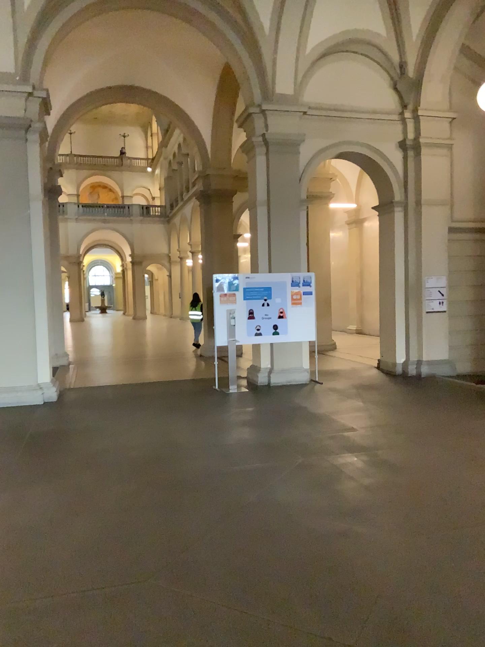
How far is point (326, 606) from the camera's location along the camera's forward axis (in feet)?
8.72

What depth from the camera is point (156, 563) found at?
3.12 meters

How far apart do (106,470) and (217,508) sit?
1.35 metres

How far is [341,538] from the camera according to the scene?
3.39 metres

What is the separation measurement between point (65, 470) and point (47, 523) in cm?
111

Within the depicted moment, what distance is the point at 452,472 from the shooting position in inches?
177

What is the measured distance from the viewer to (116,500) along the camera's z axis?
410 centimetres

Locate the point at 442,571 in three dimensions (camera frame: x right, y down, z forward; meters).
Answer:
(1.11, 1.41, 2.97)

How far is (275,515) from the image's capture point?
3.77 meters

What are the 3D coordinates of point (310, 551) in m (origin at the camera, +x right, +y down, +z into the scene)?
(0.42, 1.41, 3.24)

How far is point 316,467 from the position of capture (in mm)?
4746

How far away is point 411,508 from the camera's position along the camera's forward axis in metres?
3.82

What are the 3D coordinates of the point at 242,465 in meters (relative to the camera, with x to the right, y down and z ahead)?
(0.01, 1.35, 4.88)

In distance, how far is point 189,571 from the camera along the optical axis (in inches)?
119
